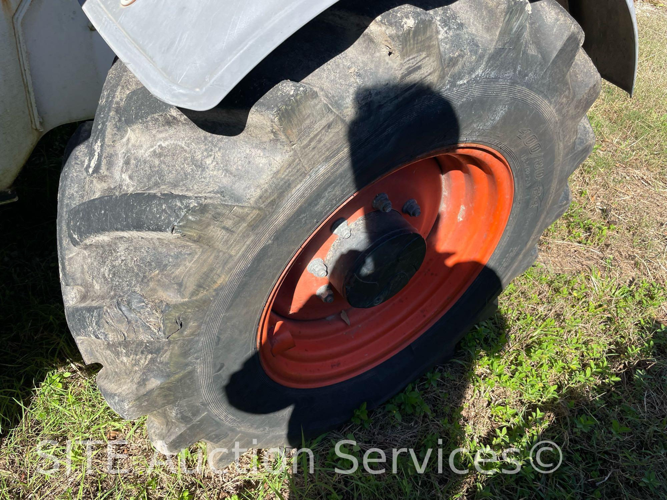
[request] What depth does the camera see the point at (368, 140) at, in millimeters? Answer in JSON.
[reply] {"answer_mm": 1003}
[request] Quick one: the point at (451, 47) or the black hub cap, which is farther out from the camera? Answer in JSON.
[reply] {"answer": "black hub cap"}
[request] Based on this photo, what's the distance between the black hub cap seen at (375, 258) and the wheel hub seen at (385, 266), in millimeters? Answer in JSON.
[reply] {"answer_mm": 23}
